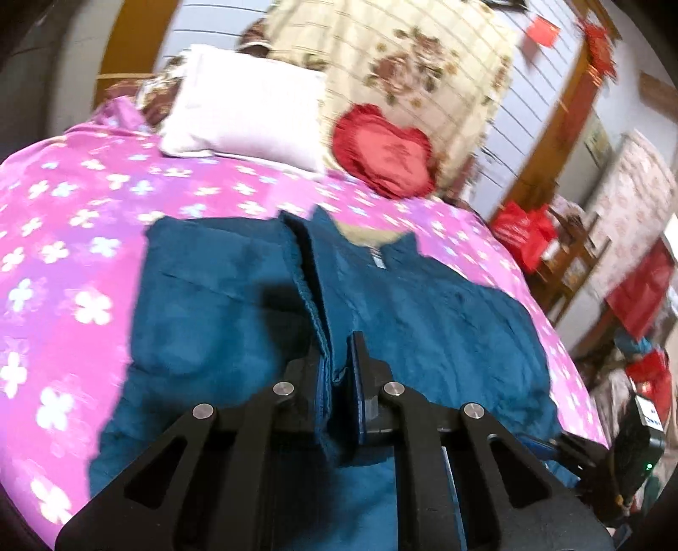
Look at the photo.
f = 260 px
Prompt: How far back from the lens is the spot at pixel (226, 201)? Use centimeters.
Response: 37.2

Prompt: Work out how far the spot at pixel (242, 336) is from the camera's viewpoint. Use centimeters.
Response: 17.1

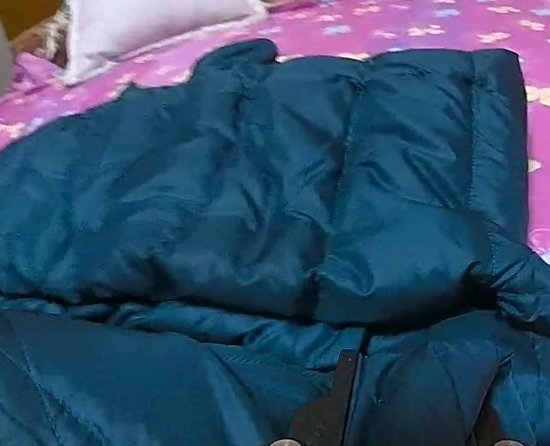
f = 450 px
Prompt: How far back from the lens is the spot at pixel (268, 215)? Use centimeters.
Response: 18.6

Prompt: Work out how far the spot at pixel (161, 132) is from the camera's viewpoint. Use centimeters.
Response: 24.8

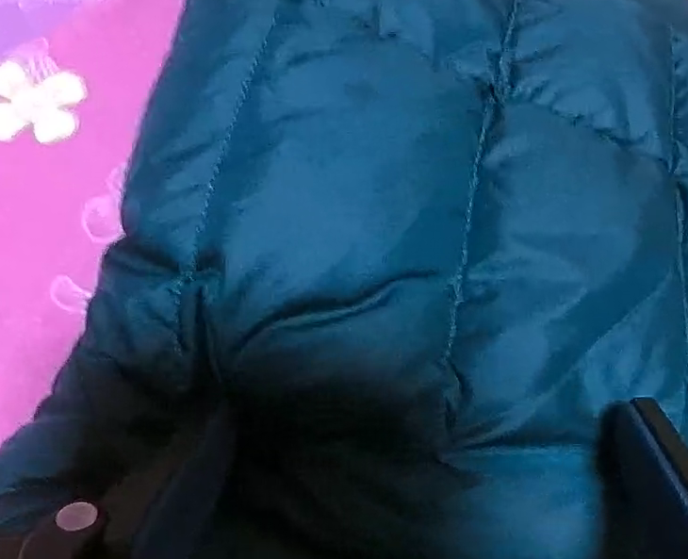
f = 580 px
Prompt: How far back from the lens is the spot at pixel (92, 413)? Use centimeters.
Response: 10.6

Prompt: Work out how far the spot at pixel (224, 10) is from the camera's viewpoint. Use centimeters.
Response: 13.3

